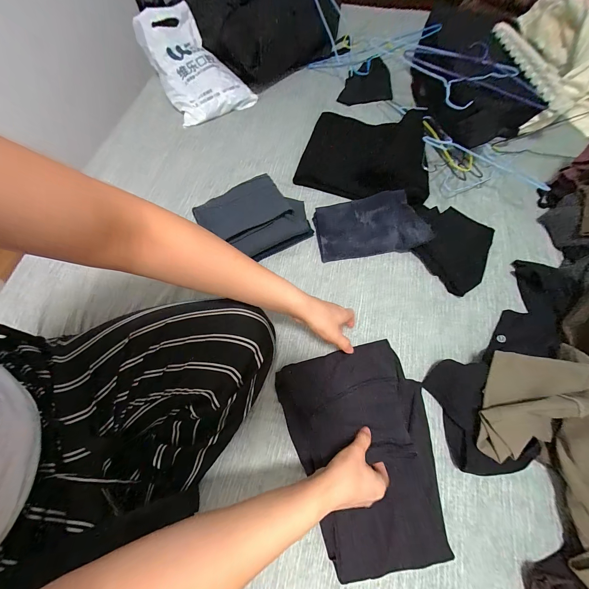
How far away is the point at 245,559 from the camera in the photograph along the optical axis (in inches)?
9.77

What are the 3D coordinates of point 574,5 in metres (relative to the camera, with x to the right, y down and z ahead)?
(0.830, -0.855, 0.794)

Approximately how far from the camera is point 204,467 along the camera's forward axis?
0.40 meters

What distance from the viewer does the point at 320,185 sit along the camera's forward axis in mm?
644

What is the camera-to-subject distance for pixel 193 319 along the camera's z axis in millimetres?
372

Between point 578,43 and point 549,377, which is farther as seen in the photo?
point 578,43

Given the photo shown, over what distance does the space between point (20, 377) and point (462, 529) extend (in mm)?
651

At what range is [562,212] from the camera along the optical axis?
57.3cm

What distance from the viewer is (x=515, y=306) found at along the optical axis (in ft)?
1.73

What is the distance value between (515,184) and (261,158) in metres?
0.63

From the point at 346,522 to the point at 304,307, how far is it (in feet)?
1.02

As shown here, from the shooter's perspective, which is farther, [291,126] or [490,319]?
[291,126]

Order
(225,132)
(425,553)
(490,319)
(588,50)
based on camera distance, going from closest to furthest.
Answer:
(425,553)
(490,319)
(225,132)
(588,50)

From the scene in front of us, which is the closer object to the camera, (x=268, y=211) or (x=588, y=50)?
(x=268, y=211)

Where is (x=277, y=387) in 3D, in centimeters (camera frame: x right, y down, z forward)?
(-2.9, 15.7, 45.3)

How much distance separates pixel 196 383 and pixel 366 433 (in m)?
0.25

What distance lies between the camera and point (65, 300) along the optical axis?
0.53 m

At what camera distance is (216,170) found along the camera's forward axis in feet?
2.21

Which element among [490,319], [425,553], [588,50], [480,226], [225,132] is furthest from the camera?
[588,50]

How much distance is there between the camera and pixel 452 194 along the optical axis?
648 millimetres

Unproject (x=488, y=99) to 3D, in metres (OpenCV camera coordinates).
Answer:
(0.443, -0.444, 0.612)

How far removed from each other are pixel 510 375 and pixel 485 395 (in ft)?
0.16

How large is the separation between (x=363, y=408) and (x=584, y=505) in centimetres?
31.3
